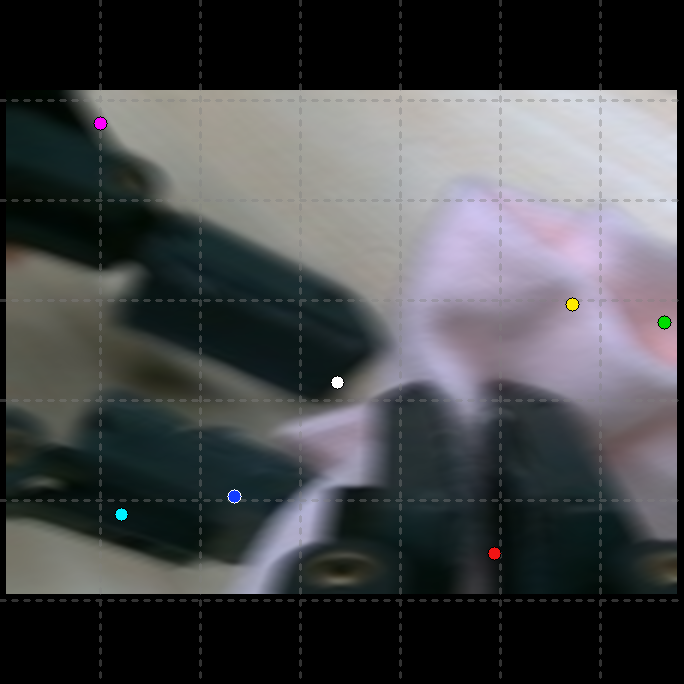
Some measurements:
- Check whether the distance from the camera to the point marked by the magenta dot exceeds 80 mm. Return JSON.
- {"value": true}
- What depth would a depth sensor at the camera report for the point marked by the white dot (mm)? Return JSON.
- {"value_mm": 143}
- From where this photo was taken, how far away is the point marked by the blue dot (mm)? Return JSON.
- {"value_mm": 116}
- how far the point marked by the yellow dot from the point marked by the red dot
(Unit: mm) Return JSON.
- {"value_mm": 29}
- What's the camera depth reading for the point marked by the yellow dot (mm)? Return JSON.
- {"value_mm": 84}
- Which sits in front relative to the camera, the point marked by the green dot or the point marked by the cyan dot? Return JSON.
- {"value": "point marked by the green dot"}
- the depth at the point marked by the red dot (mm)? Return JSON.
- {"value_mm": 84}
